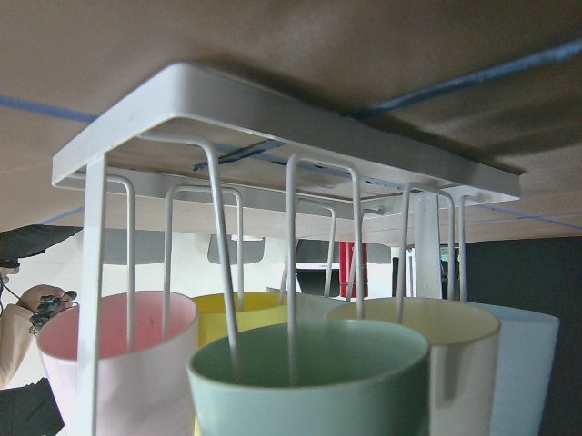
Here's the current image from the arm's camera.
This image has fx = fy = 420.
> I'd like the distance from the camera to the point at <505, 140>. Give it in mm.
184
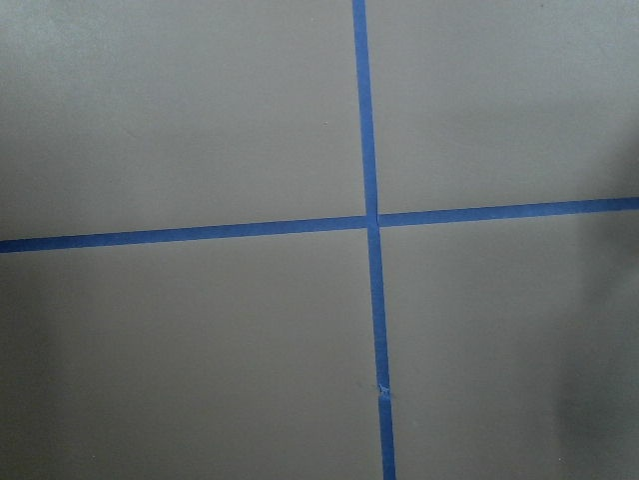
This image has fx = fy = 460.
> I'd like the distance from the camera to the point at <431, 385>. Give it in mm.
367
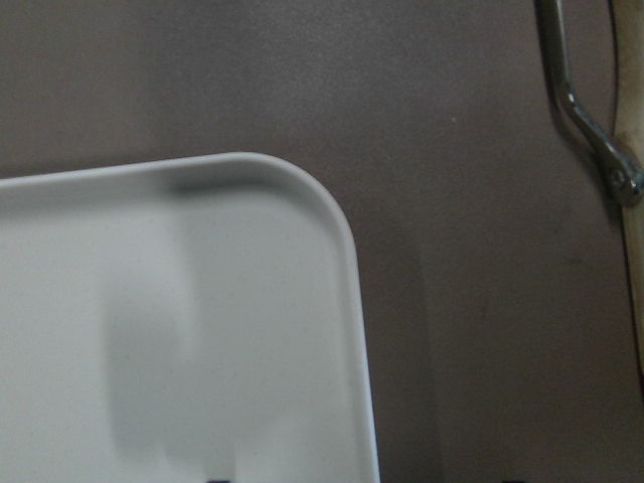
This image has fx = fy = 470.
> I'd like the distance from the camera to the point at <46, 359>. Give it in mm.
154
